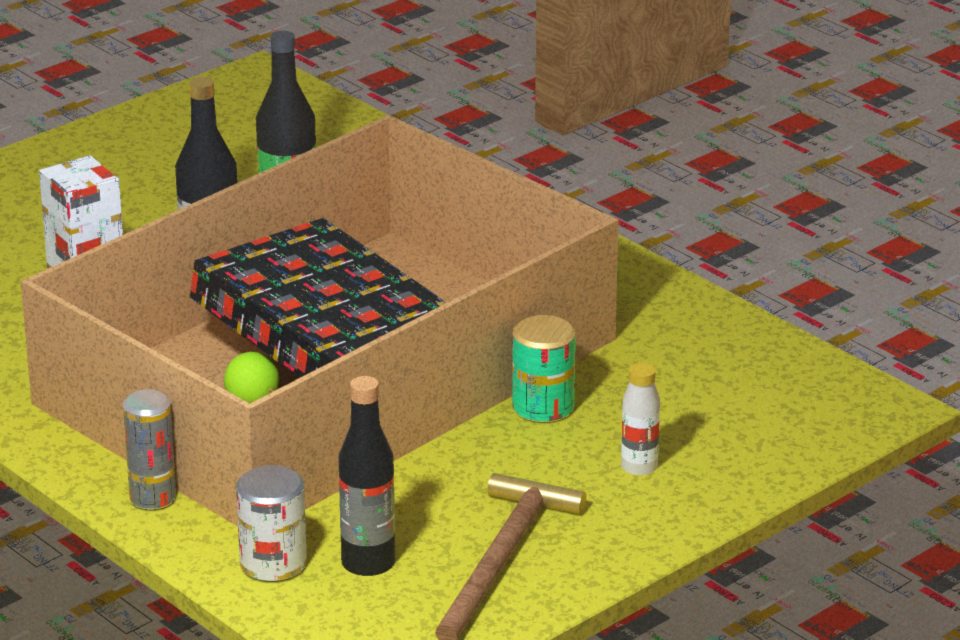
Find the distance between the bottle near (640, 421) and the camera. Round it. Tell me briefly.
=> Looks like 3.5 m.
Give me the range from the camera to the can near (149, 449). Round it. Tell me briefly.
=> 3.5 m, roughly.
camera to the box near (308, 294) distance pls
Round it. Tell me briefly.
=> The camera is 3.7 m from the box near (308, 294).
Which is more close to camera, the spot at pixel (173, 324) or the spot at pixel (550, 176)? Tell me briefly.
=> The spot at pixel (173, 324) is closest.
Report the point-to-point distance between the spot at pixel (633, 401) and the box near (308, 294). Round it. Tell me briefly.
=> approx 0.4 m
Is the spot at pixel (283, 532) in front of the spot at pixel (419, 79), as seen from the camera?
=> Yes
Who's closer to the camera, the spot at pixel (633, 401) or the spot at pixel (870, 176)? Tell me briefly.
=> Should be the spot at pixel (633, 401).
